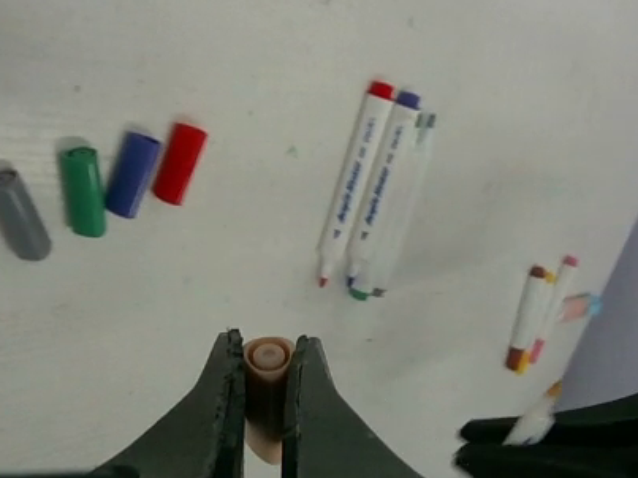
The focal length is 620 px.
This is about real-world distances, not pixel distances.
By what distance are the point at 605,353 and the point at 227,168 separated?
0.700 meters

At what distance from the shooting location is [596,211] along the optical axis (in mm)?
606

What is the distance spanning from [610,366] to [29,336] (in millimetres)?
756

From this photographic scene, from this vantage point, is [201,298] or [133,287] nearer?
[133,287]

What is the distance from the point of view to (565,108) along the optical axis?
1.511ft

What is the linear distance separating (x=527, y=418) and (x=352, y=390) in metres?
0.151

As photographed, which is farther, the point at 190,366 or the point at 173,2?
the point at 190,366

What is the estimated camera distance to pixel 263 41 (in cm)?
24.7

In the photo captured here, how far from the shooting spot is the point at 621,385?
78.8 centimetres

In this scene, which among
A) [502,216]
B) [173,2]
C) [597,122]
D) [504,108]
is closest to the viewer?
[173,2]

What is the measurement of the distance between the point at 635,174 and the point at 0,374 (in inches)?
24.36

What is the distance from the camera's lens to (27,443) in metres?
0.252

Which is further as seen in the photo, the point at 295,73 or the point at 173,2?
the point at 295,73

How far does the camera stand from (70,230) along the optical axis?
224 mm

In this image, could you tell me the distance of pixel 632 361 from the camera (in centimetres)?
77.7

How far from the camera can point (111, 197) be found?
224 mm

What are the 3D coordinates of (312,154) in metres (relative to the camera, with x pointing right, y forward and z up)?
(-0.003, 0.294, 0.040)

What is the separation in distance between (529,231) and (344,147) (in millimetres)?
265

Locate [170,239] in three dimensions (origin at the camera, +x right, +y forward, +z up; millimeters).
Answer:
(-62, 257, 0)

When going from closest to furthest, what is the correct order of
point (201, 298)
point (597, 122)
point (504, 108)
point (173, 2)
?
1. point (173, 2)
2. point (201, 298)
3. point (504, 108)
4. point (597, 122)

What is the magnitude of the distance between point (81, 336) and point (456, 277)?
28.6 centimetres

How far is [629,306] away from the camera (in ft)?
2.541

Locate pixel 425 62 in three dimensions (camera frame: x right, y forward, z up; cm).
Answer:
(5.5, 32.2, 9.2)
